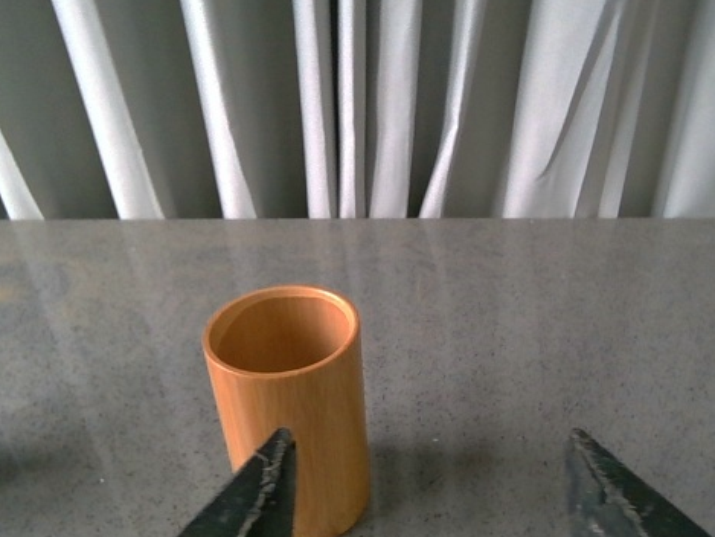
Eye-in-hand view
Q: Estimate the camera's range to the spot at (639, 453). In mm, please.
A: Somewhere near 391 millimeters.
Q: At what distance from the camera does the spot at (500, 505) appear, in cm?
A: Approximately 36.1 centimeters.
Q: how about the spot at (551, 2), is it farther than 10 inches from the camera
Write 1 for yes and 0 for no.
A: 1
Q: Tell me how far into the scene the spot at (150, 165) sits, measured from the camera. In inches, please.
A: 27.7 inches or so.
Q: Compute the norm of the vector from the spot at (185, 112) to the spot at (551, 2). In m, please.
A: Estimated: 0.403 meters.
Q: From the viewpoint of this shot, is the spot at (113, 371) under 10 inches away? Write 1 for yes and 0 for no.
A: 0
